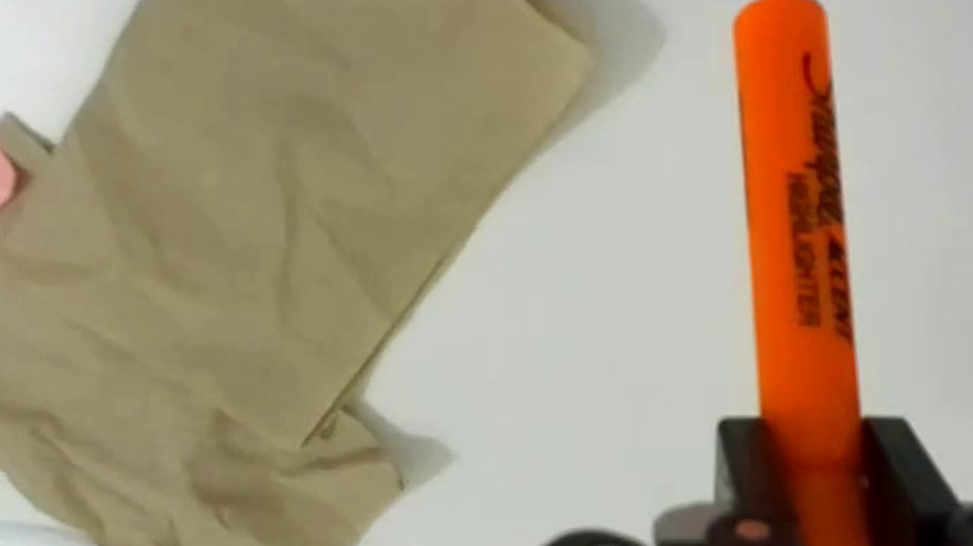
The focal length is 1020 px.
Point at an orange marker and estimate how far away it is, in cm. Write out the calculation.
Pixel: (800, 286)
Opposite edges: (754, 317), (850, 309)
Size in the image = √((850 − 754)² + (317 − 309)²) = 96 px
Real size ≈ 1.5 cm
Distance = focal length × real size / size in the image = 1020 × 1.5 / 96 = 15.9 cm
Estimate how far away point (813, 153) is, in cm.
16.6
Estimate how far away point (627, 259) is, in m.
0.302
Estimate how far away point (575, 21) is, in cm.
27.2
